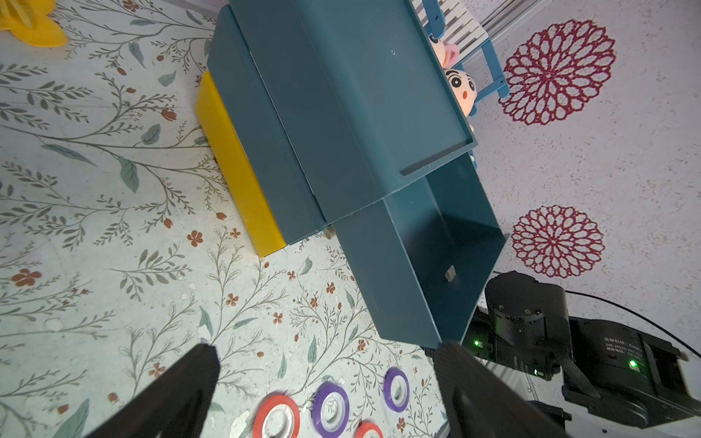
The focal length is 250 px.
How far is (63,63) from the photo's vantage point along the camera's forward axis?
0.252m

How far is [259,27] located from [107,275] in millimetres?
245

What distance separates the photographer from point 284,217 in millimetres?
240

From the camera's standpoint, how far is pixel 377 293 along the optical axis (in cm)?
19.1

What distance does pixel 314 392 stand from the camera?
311 mm

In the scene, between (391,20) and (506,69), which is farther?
(506,69)

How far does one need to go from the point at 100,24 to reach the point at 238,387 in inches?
16.43

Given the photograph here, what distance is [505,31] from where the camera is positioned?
2.079ft

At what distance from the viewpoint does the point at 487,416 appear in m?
0.066

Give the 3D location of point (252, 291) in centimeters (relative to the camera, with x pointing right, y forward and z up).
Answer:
(-9.8, 30.0, -8.6)

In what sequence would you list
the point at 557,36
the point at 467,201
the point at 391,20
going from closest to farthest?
the point at 391,20, the point at 467,201, the point at 557,36

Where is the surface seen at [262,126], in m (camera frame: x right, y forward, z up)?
(-0.064, 0.222, 0.076)

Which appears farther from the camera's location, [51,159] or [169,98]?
[169,98]

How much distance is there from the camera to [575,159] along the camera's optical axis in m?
0.572

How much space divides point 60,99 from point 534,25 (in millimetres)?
904

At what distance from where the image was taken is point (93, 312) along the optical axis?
217 millimetres

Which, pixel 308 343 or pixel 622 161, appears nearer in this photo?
pixel 308 343

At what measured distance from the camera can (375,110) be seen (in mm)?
168

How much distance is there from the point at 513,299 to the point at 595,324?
81 mm

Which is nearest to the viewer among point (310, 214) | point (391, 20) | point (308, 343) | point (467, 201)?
point (310, 214)

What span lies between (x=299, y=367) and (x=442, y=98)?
0.337 m

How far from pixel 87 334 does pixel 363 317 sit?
0.317m

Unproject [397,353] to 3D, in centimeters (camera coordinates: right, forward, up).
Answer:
(10.7, 40.9, -21.4)
